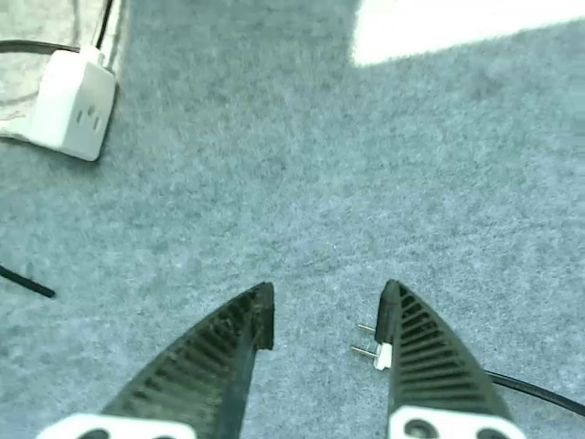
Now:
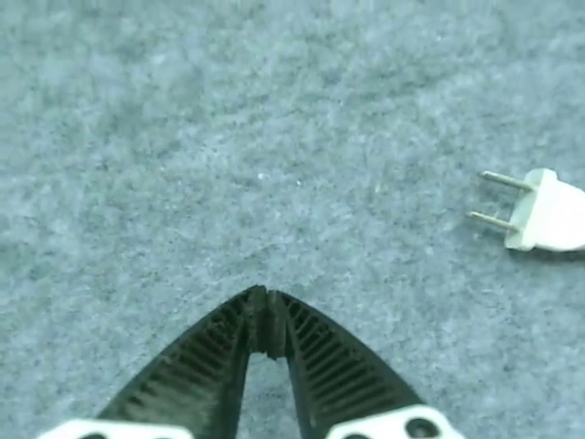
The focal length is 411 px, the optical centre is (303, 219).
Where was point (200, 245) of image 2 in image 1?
hidden
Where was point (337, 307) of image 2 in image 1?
[280, 397]
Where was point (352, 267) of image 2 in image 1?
[288, 374]
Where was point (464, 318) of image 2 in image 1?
[353, 404]
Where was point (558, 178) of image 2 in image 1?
hidden
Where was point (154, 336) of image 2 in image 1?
hidden
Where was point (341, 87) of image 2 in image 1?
[282, 271]
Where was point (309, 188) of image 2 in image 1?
hidden
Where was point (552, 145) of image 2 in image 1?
hidden
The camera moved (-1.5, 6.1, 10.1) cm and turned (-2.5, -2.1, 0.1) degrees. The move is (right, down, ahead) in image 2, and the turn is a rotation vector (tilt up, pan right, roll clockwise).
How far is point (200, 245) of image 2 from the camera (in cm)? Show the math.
Match in image 1: hidden, so can't triangulate
Depth: about 13.5 cm
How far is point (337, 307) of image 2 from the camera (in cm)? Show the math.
Match in image 1: (280, 397)
Lens distortion: small
Corrected for the turn = (280, 397) rotated by (2.5, 2.1, -0.1) degrees = (296, 376)
Parallax in y = 376 - 307 = 69 px
Pixels from centre = 376 - 219 = 157 px
Depth = (focal length * move down - pixels from centre * move ahead) / parallax = (411 * 6.1 - 157 * 10.1) / 69 = (2507.1 - 1585.7) / 69 = 921.4 / 69 = 13.4 cm
